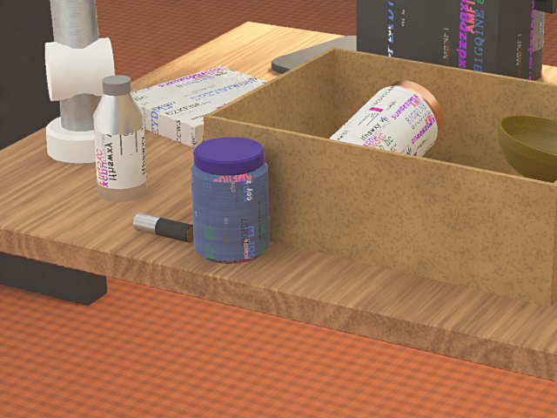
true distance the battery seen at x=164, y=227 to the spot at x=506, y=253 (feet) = 1.2
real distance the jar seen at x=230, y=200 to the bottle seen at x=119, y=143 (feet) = 0.7
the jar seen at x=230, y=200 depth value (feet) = 5.4
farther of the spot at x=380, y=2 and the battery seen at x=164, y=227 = spot at x=380, y=2
